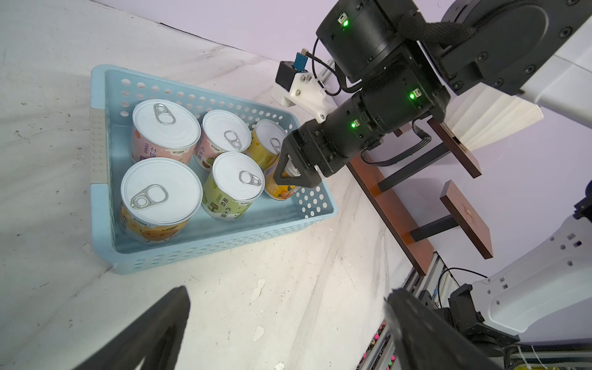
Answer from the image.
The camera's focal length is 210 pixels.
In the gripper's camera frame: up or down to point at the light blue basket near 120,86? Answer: Up.
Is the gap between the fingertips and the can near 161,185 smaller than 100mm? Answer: Nope.
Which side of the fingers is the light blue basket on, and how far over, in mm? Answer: Left: 203mm.
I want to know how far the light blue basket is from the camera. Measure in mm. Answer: Roughly 247mm.
